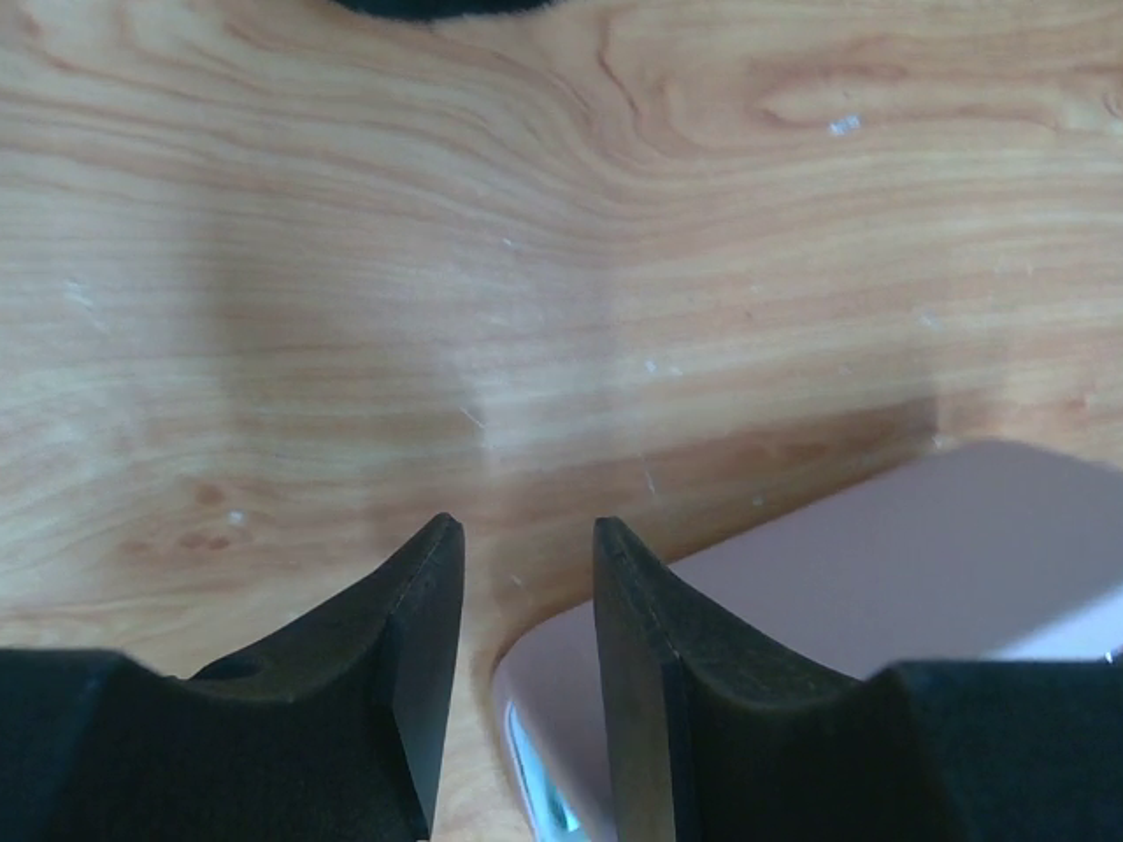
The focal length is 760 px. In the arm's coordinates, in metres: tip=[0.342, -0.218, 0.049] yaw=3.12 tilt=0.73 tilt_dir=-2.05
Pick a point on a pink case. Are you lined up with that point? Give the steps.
Pink case: at (1008, 553)
Going straight down, the gripper lands at: (469, 471)
Gap right in the picture ≈ 0.115 m
Gap up in the picture ≈ -0.015 m
Picture right, in the arm's axes = (cos(yaw), sin(yaw)) = (cos(3.12), sin(3.12)) = (-1.000, 0.022)
Picture up, in the arm's axes = (-sin(yaw), cos(yaw)) = (-0.022, -1.000)
Move = gap right * picture right + gap up * picture up = 0.115 * (-1.000, 0.022) + (-0.015) * (-0.022, -1.000) = (-0.115, 0.018) m
Target = tip + move = (0.342, -0.218) + (-0.115, 0.018) = (0.227, -0.200) m
Length of the move = sqrt((-0.115)^2 + 0.018^2) = 0.116 m
Lined up (within 0.02 m)? 0.116 >= 0.02, so no
